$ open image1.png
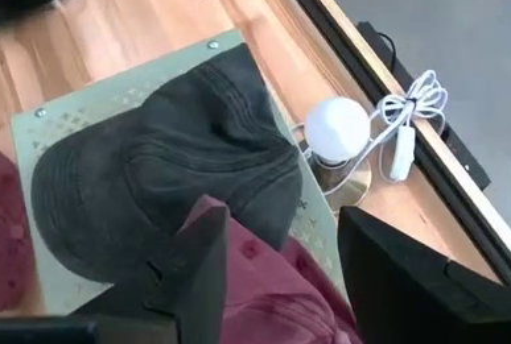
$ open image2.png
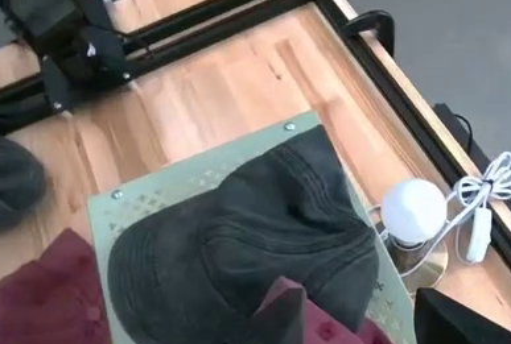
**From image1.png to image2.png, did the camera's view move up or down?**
up

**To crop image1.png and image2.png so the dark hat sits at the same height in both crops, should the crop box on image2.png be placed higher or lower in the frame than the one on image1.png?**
lower

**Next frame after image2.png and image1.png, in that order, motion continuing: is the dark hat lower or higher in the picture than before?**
higher

